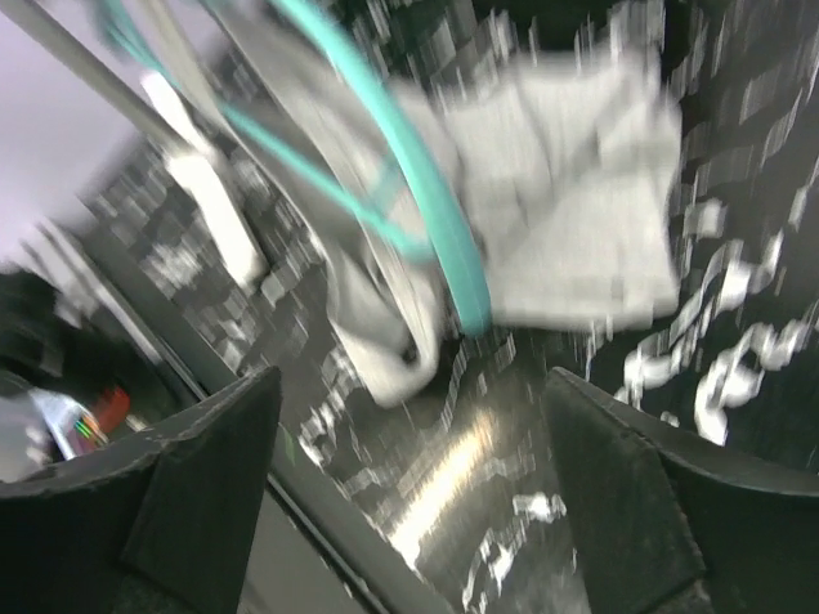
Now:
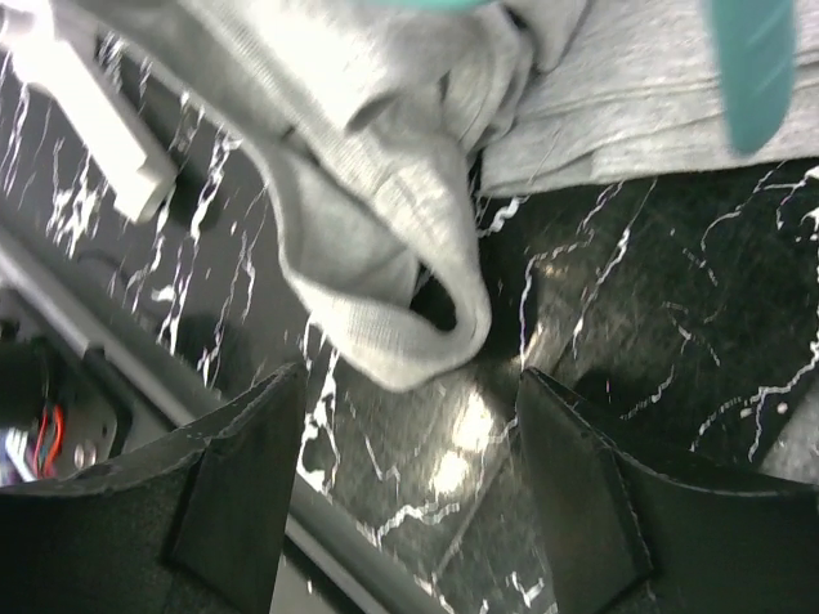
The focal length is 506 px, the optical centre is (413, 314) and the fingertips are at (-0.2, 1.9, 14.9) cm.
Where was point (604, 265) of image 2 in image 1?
[503, 364]
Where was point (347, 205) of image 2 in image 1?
[373, 291]
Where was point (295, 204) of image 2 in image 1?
[343, 284]
